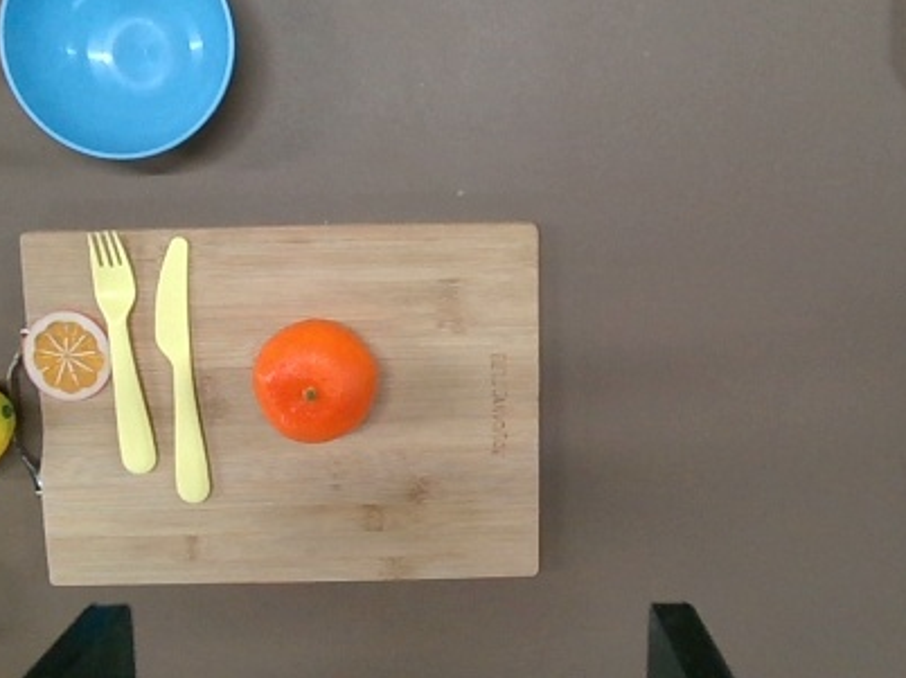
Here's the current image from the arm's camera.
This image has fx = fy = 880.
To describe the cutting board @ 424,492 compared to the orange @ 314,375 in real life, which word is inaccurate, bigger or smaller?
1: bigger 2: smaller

2

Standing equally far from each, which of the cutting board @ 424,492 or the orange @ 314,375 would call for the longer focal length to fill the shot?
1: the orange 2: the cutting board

1

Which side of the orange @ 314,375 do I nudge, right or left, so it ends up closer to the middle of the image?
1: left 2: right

1

